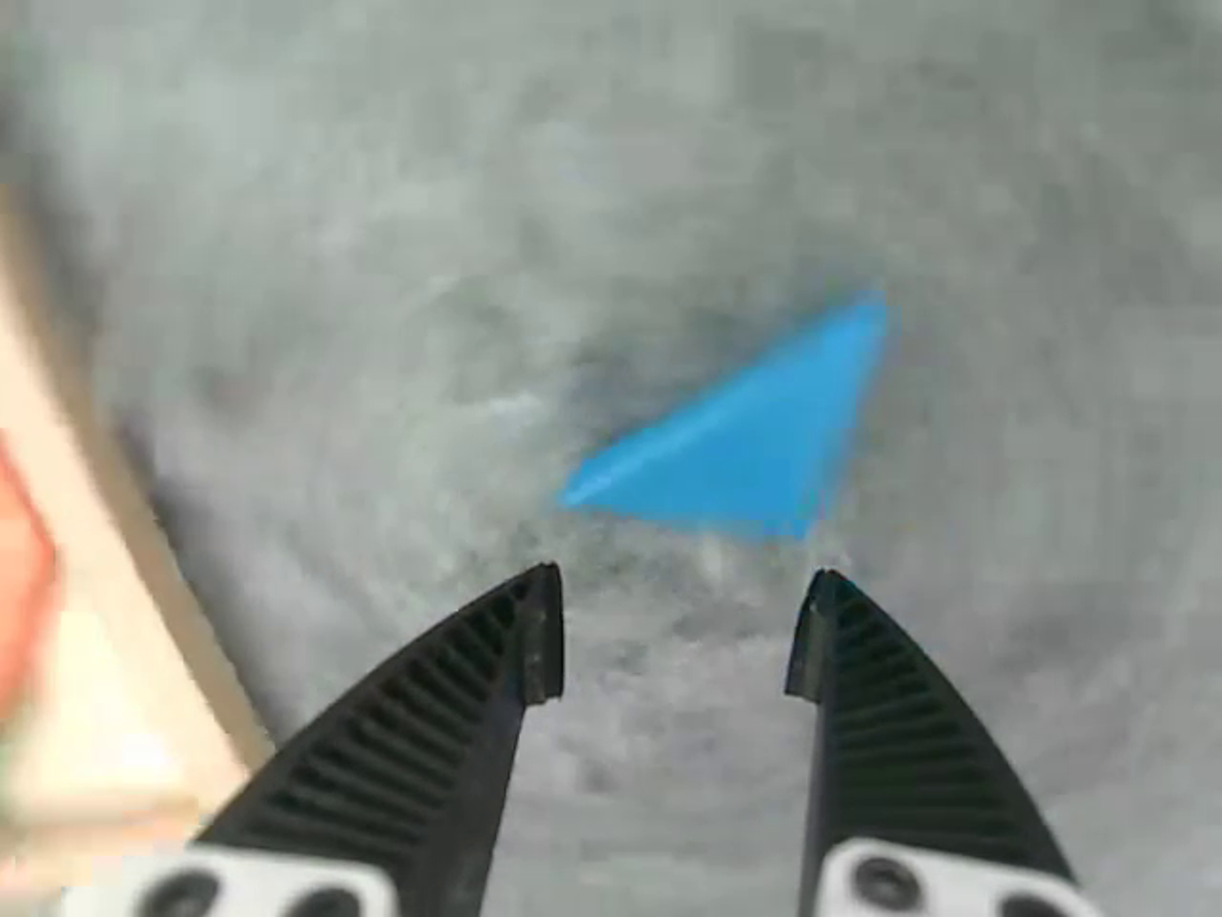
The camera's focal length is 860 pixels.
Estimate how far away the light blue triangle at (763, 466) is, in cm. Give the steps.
Real size: about 2.4 cm
Edge pixels: (714, 386), (805, 534)
Size in the image = sqrt((805 - 714)^2 + (534 - 386)^2) = 174 px
Distance = focal length * real size / size in the image = 860 * 2.4 / 174 = 11.9 cm
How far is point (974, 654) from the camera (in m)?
0.141
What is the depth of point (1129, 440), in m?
0.125
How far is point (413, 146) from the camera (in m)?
0.112
